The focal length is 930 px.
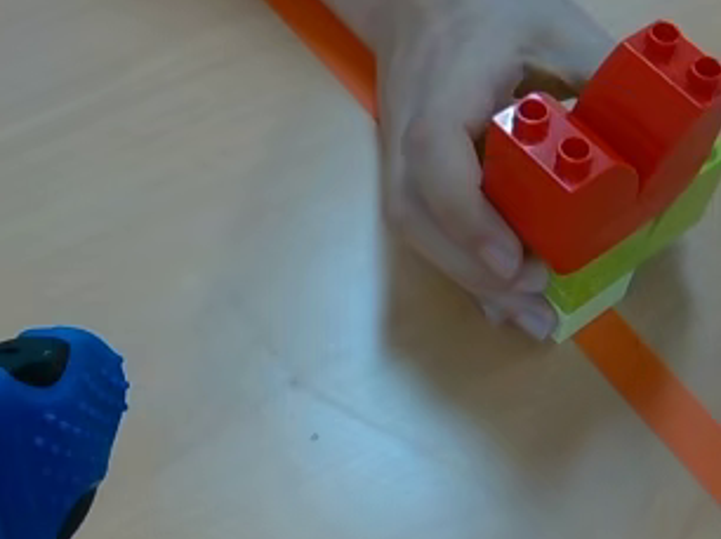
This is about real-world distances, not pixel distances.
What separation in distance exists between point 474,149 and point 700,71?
0.234 ft

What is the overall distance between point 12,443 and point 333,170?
266 millimetres

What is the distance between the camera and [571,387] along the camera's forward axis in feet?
0.981

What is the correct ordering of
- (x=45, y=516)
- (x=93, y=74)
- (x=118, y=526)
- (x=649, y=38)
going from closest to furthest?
(x=45, y=516) → (x=649, y=38) → (x=118, y=526) → (x=93, y=74)

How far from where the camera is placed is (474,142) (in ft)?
0.934

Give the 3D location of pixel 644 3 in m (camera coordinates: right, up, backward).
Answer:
(0.121, 0.113, -0.393)

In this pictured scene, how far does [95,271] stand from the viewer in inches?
13.01

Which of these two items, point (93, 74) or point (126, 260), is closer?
point (126, 260)

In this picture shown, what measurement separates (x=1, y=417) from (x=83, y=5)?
346mm

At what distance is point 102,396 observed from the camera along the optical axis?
105 millimetres

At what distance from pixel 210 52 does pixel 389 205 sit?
0.420ft

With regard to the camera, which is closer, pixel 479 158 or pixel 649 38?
pixel 649 38

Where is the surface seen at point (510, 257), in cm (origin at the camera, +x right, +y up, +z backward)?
(4.4, 0.3, -27.3)

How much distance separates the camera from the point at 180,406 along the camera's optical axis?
0.989ft

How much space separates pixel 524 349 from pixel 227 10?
196mm

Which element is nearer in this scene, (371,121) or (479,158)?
(479,158)

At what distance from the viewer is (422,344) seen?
1.015ft

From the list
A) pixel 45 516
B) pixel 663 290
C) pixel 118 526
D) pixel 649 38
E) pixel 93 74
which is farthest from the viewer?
pixel 93 74

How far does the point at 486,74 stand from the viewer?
0.290 m

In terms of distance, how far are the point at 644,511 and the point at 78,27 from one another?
0.292 metres

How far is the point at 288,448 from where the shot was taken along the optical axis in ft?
0.957

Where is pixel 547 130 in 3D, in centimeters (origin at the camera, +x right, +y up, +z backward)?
(5.1, 3.8, -25.2)

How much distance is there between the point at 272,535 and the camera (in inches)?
10.91
